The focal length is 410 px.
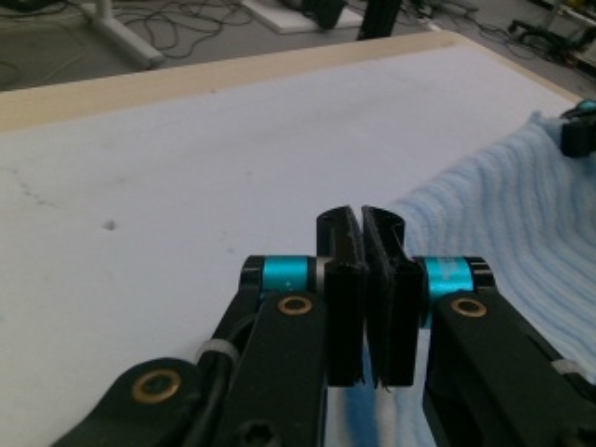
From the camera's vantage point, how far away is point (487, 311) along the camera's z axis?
6.8 cm

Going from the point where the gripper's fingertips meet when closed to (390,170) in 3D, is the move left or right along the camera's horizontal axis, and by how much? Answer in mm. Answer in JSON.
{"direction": "right", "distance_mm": 50}

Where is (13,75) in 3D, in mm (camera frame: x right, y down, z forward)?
(-916, -479, 1342)

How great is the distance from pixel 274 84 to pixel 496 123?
21.4 centimetres

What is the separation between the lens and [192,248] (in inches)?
7.91

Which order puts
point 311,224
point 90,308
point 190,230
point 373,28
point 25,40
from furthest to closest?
point 25,40 → point 373,28 → point 311,224 → point 190,230 → point 90,308

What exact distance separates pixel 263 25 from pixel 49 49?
39.56 inches

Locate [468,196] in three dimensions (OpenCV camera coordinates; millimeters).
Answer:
(93, -15, 216)

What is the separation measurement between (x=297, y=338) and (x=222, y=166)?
199mm

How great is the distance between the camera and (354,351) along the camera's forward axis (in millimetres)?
81

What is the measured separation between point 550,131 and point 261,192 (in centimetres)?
18.5

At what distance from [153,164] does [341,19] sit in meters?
2.288

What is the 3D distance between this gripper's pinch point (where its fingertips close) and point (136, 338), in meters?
0.105

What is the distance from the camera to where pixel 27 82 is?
1331mm

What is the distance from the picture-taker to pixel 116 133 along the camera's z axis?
251 mm

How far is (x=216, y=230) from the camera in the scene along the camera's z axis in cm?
21.2

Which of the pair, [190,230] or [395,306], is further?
[190,230]

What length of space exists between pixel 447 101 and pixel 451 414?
37.5 centimetres

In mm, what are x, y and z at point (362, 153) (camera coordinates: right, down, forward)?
(47, -51, 292)

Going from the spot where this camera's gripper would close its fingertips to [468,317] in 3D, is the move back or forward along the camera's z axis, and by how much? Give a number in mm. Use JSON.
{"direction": "back", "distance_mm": 44}

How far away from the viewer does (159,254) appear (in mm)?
194

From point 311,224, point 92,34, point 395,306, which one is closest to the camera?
point 395,306

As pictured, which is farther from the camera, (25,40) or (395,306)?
(25,40)

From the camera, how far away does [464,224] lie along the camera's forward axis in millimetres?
216

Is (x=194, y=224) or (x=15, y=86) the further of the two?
(x=15, y=86)

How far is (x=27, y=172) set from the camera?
21.4cm

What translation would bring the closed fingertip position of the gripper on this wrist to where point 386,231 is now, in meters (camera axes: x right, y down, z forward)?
(0.005, 0.000, -0.020)
